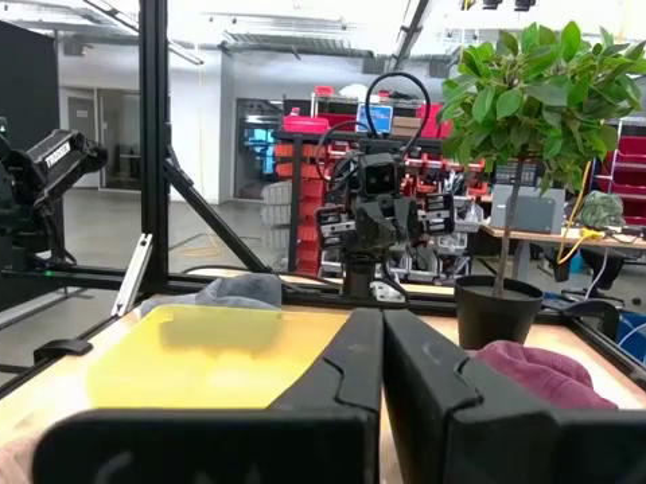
What distance is the spot at pixel (190, 183) from the camera at?

about 800 millimeters

Find the distance between the spot at pixel (6, 354) and the camera.

about 2438 millimeters

depth of the spot at pixel (304, 340) relative to the spot at pixel (547, 155), how much more

about 103 millimeters

The spot at pixel (541, 229) — depth?

about 2222 millimeters

Tell me the distance between the camera and the spot at pixel (473, 124).

about 495 millimeters

How far is the spot at pixel (416, 432) from where the picture was taken?

about 72 millimeters

Can you measure the spot at pixel (541, 229) to the spot at pixel (416, 432)?

about 2434 millimeters

